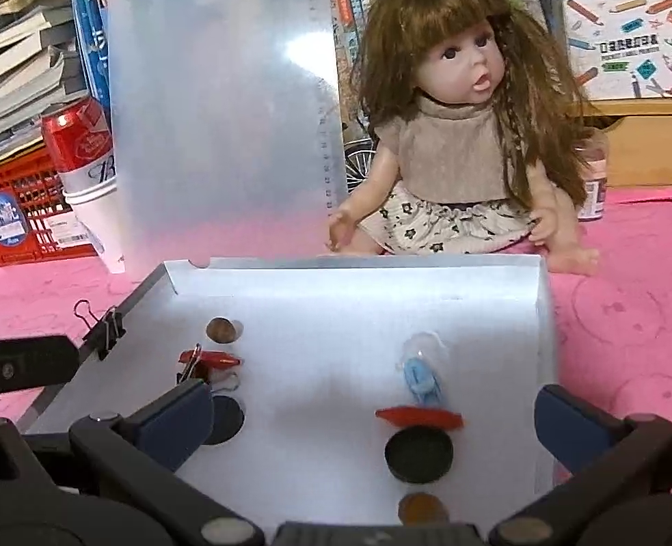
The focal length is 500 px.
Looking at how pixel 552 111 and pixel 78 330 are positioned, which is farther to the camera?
pixel 78 330

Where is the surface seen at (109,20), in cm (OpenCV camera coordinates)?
(-22.9, -24.6, 42.5)

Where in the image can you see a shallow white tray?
[542,320]

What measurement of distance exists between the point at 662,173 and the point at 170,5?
49.1 cm

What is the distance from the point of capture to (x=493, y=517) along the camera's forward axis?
0.20 meters

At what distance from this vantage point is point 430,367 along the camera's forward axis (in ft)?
0.94

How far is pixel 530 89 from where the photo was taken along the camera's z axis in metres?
0.34

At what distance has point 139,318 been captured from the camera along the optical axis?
37.9cm

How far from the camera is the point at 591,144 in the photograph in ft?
1.19

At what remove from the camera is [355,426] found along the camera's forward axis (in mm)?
265

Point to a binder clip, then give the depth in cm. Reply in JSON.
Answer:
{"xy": [106, 330], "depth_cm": 34.5}

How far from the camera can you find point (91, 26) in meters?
0.43

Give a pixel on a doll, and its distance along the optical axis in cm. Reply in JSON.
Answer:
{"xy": [453, 120], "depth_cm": 35.9}

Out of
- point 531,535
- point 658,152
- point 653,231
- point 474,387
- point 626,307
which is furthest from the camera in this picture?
point 658,152

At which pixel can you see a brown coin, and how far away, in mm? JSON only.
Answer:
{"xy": [424, 510], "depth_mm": 201}

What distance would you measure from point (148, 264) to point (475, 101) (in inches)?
12.79

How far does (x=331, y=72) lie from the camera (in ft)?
1.34

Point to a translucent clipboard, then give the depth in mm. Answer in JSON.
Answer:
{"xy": [221, 113], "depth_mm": 436}

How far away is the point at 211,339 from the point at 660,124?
421 mm

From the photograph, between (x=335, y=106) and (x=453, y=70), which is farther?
(x=335, y=106)

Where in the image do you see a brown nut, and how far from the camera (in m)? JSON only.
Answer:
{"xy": [222, 330], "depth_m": 0.346}

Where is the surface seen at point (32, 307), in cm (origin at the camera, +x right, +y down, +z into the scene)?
(-32.4, 3.8, 47.3)

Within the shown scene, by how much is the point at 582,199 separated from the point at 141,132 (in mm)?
393
